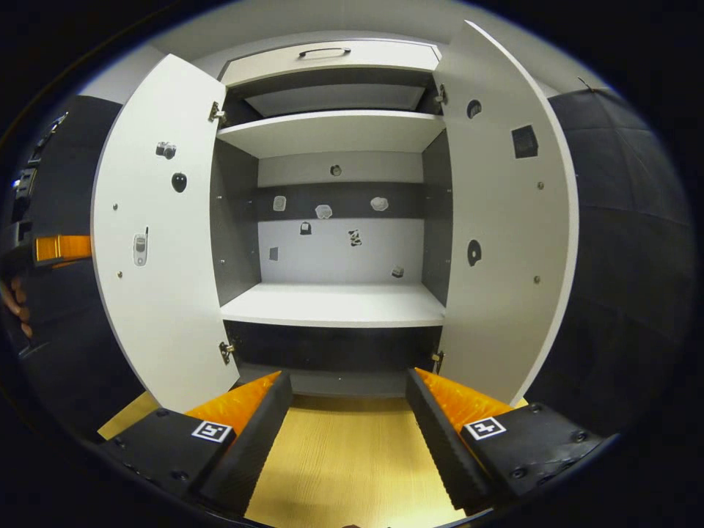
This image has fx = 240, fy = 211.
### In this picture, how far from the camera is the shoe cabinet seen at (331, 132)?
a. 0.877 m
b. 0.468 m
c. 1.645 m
b

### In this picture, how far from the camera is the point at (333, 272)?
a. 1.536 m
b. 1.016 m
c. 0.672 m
c

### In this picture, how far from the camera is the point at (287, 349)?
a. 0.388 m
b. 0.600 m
b

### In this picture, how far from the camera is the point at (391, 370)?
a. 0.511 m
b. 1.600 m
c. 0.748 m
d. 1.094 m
a

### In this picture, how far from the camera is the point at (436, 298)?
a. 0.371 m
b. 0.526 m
b

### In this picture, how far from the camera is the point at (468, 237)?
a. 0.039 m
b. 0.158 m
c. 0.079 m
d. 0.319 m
d

